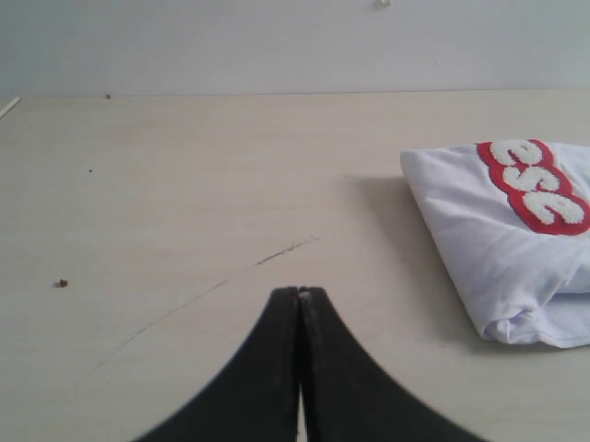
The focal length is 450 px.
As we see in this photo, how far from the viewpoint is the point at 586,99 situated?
25.64 inches

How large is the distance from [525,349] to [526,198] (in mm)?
134

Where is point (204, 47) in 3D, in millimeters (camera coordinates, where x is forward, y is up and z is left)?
(620, 208, 121)

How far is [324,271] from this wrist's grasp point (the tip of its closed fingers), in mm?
253

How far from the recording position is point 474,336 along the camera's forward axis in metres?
0.32

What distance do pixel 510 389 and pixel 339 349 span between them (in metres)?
0.25

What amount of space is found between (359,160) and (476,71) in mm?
283

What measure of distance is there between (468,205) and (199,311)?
0.778 feet

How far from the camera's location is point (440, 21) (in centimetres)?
61.9

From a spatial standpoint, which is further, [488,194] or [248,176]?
[248,176]

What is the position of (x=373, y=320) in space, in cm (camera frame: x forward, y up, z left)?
(32.9, -8.7, -5.8)

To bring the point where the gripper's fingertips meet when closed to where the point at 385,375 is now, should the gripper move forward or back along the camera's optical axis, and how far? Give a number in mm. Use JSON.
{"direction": "back", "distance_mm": 43}

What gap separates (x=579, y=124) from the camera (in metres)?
0.58

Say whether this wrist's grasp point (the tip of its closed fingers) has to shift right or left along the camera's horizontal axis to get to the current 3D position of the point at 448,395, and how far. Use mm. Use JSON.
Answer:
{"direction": "right", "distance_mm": 94}

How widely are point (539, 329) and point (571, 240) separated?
8.4cm

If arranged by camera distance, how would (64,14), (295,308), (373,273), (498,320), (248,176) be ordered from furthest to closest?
(64,14) > (248,176) > (373,273) > (498,320) > (295,308)

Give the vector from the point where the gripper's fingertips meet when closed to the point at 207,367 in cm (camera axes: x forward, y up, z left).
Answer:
(17.9, -7.8, 5.8)

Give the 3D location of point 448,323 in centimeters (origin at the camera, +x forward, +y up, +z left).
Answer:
(32.7, -8.8, -11.1)

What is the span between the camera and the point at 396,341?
0.32 meters

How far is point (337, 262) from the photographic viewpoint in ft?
1.24

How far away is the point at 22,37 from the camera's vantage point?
59.6 centimetres

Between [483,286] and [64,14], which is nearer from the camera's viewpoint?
[483,286]

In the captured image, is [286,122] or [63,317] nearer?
[63,317]

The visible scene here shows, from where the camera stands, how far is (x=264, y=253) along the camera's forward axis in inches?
15.28

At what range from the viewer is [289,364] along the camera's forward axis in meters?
0.08

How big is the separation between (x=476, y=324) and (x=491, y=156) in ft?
0.59

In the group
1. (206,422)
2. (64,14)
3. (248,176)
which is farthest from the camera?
(64,14)
